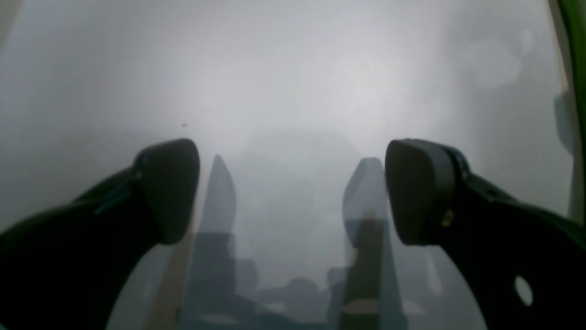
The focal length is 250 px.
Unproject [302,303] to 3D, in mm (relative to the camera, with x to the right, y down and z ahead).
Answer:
(2, 69, 127)

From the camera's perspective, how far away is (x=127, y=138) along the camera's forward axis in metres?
0.134

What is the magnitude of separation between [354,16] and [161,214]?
0.128 metres

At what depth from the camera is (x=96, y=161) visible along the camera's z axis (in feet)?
0.444

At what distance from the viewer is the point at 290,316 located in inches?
5.00

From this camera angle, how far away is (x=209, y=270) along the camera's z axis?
0.130 meters

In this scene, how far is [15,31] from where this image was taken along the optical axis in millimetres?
141

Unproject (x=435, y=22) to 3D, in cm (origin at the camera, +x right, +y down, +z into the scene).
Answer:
(7.1, -7.5, 12.7)

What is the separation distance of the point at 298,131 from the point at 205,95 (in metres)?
0.053

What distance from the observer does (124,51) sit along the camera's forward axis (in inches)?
5.34

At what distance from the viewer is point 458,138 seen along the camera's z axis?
0.125 m

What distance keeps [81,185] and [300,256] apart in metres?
0.126

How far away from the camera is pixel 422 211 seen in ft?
0.225

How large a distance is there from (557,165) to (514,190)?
2.4 centimetres

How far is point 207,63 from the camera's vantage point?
132 mm

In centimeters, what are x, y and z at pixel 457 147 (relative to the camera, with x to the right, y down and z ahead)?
(8.0, -1.0, 12.5)

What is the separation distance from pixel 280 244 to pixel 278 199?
0.024 m

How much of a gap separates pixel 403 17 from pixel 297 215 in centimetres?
11.6
